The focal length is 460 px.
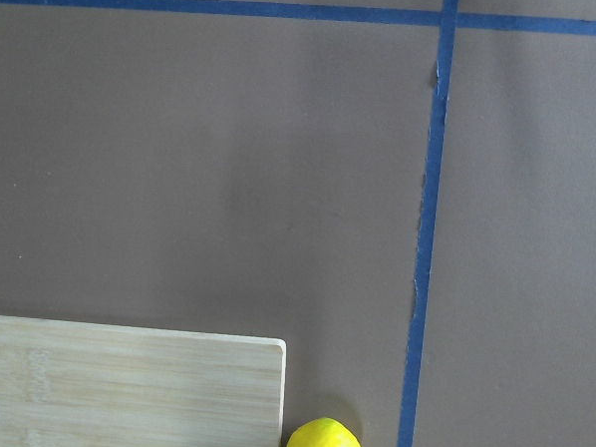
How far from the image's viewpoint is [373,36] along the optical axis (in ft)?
1.045

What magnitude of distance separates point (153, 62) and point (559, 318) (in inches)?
13.09

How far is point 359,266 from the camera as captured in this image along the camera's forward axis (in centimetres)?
32.0

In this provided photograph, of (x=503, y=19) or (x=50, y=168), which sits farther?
(x=50, y=168)

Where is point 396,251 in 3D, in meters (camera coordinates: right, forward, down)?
(0.067, 0.317, 0.020)

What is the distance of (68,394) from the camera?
321mm

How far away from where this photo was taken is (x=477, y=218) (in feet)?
1.026

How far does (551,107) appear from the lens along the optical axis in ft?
1.012

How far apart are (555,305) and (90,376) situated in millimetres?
322

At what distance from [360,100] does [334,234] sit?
3.73 inches

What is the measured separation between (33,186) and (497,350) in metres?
0.351

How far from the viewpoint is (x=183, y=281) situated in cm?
33.0

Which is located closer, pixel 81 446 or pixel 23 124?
pixel 81 446

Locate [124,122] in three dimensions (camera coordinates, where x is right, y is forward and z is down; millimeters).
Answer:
(-126, 334, -73)

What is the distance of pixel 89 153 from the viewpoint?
0.336 meters

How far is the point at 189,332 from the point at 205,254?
0.182ft

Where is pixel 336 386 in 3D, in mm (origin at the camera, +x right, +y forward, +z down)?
(27, 321, 113)

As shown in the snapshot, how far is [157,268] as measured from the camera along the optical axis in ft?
1.088

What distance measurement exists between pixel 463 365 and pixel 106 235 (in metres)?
0.268

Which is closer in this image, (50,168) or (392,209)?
(392,209)

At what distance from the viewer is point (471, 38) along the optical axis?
31.3 centimetres
